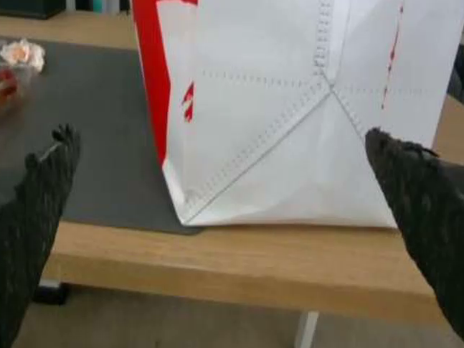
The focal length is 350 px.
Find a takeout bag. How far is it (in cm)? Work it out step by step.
Pixel: (312, 68)
Edges: (140, 55), (455, 55)
Span in the image = 455 − 140 = 315 px
Actual span ≈ 24.1 cm
Depth = focal length × actual span ÷ span in the image = 350 × 24.1 ÷ 315 = 26.8 cm
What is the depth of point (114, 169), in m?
0.34
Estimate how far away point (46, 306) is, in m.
1.20
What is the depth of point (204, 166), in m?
0.27
